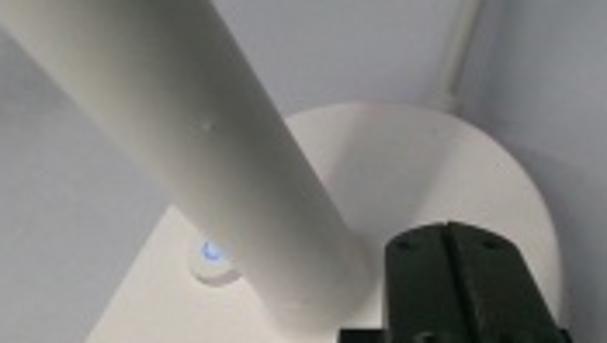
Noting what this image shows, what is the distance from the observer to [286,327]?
151 millimetres

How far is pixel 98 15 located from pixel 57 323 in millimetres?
153

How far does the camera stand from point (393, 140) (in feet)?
0.570

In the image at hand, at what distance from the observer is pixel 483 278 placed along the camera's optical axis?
3.47 inches

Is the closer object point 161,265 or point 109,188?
point 161,265

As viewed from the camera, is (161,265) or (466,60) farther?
(466,60)

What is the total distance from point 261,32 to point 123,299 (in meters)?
0.107

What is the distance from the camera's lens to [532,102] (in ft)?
0.654

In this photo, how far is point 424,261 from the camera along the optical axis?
0.312ft

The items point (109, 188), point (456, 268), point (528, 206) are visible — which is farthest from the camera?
point (109, 188)

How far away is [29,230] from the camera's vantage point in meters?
0.240

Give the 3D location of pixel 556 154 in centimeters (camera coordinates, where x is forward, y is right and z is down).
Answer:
(18.9, 6.5, -0.4)

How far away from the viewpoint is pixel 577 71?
19.9 centimetres

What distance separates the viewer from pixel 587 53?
0.201 m

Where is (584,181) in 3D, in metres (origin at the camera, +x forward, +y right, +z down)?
(0.182, 0.070, 0.003)

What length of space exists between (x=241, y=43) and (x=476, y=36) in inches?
3.04

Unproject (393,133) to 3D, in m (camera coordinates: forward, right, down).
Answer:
(0.175, 0.021, -0.009)

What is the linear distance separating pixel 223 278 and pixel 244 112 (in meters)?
0.071

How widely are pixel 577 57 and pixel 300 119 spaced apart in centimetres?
7.8

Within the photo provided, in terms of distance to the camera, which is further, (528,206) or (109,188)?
(109,188)

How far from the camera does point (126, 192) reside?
23.4cm

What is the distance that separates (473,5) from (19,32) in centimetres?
15.8

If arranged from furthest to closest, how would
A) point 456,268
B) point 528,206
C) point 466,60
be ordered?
1. point 466,60
2. point 528,206
3. point 456,268
